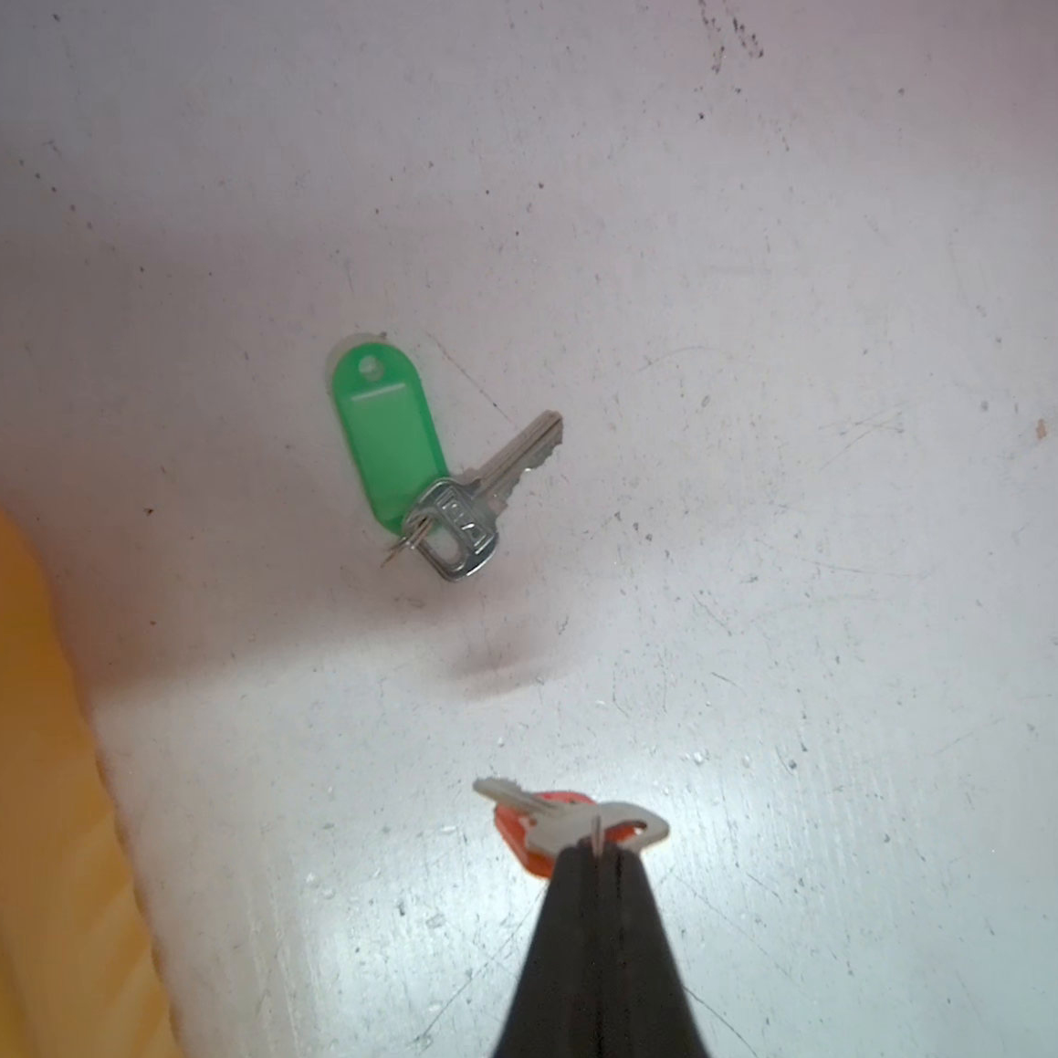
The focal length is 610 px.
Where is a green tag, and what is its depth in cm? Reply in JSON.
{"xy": [378, 390], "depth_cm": 15.9}
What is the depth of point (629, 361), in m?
0.181
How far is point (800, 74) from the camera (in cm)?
19.4
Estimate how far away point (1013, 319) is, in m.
0.216
